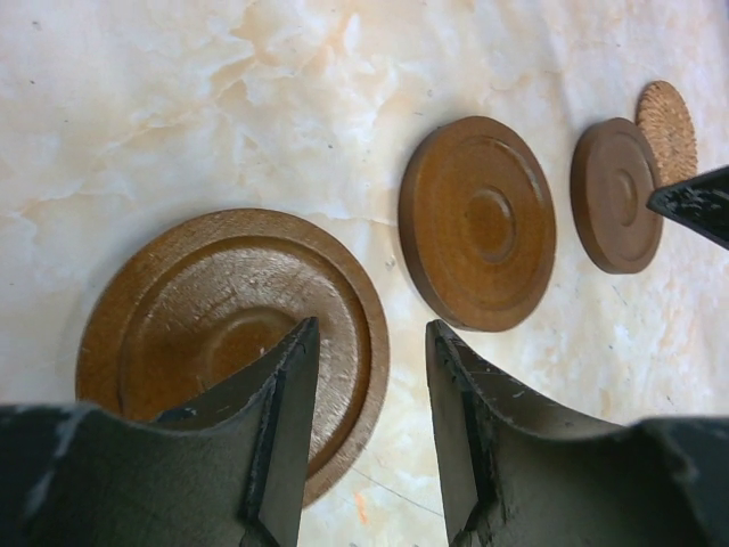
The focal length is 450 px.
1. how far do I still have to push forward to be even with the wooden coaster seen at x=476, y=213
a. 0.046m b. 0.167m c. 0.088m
c. 0.088m
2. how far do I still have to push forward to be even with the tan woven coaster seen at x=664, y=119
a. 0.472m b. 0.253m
b. 0.253m
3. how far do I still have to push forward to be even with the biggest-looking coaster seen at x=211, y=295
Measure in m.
0.006m
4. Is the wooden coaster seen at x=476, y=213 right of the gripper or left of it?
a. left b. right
b. right
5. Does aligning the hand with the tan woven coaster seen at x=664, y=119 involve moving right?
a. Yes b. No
a. Yes
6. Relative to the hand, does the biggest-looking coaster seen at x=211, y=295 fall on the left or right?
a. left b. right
a. left
